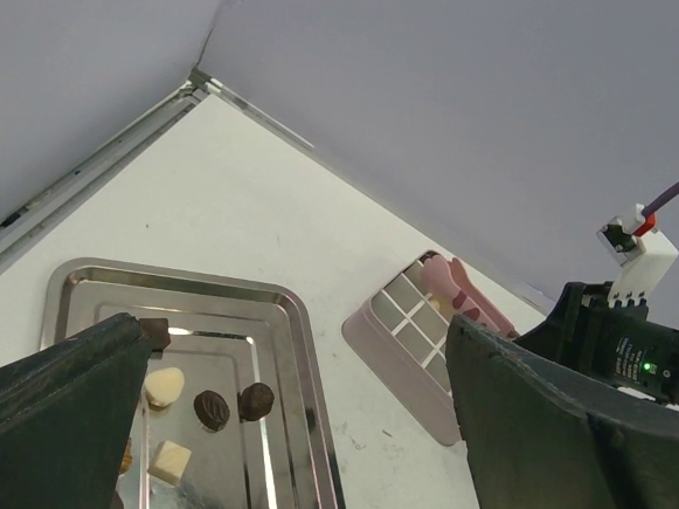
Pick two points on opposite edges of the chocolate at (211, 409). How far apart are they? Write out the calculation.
Physical size ≈ 3.5 cm
Edges: (197, 395), (226, 424)
Size in pixels = sqrt((226 - 197)^2 + (424 - 395)^2) = 41 px
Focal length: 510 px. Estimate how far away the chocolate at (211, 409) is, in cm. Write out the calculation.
Depth = focal length * physical size / size in pixels = 510 * 3.5 / 41 = 43.5 cm
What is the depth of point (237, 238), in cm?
59.3
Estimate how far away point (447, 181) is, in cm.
76.1
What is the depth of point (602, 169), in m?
0.675
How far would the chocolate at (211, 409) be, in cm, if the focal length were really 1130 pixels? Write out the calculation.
Depth = focal length * physical size / size in pixels = 1130 * 3.5 / 41 = 96.5 cm
